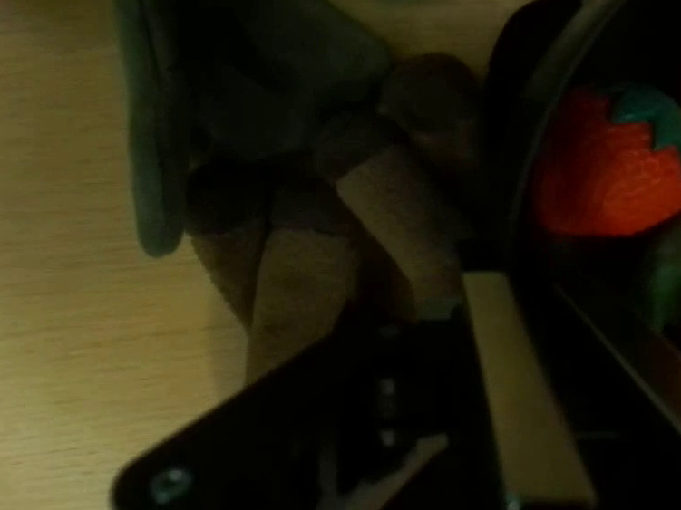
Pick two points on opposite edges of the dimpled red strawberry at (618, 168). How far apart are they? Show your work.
True span ~ 4.0 cm
Edge pixels: (618, 87), (618, 235)
Span in the image = 235 - 87 = 148 px
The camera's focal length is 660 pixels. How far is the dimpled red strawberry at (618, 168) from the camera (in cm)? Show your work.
Distance from the camera = focal length * true span / span in the image = 660 * 4.0 / 148 = 17.8 cm
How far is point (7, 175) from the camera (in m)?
0.235
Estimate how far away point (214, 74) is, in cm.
21.1
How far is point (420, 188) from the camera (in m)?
0.205
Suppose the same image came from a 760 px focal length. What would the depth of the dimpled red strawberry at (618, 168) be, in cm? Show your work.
Distance from the camera = focal length * true span / span in the image = 760 * 4.0 / 148 = 20.5 cm
